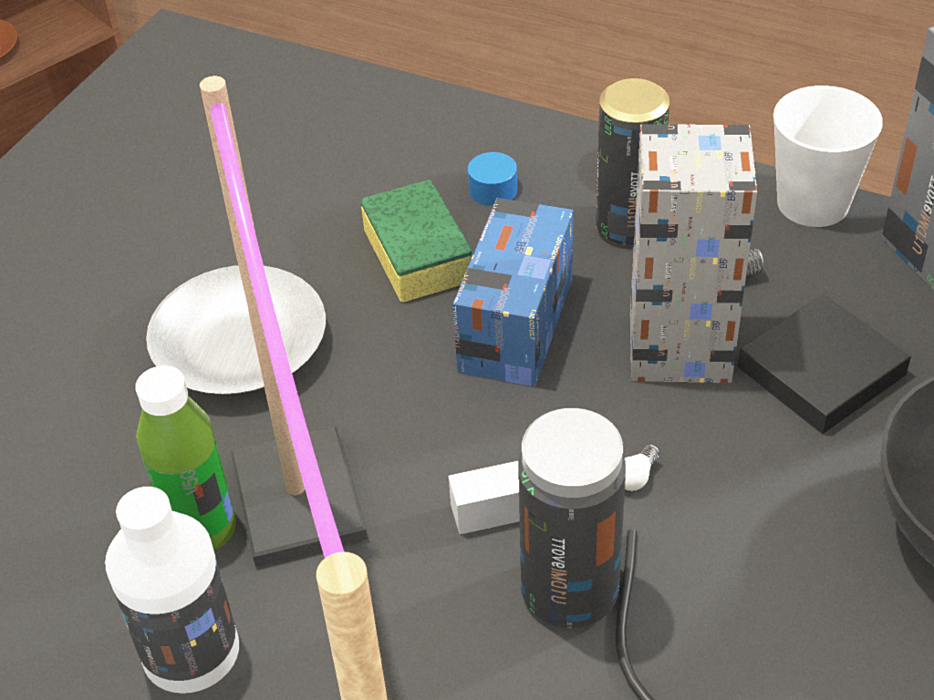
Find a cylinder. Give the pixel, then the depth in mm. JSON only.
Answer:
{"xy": [492, 178], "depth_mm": 1216}

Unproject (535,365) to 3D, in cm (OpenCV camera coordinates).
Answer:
(5.1, 1.2, 107.2)

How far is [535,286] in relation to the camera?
1.054 meters

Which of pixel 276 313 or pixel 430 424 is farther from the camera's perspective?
pixel 276 313

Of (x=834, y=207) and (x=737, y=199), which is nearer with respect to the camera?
(x=737, y=199)

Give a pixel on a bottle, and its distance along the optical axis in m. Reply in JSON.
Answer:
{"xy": [183, 453], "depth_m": 0.920}

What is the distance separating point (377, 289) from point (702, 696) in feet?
1.413

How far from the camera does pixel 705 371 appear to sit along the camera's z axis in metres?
1.073

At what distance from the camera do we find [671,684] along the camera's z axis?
91.1 centimetres

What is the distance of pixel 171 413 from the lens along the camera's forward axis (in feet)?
2.963

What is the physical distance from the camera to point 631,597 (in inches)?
37.66

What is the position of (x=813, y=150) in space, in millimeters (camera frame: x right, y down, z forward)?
(267, -154, 1126)

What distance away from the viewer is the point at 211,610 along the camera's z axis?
88.1 cm

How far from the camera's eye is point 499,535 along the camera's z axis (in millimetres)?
995

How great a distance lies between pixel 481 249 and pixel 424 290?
3.37 inches

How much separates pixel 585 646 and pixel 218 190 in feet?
1.789

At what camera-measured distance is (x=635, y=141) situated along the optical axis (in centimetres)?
110.4

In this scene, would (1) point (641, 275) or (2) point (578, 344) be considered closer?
(1) point (641, 275)

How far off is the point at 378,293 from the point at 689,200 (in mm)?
304
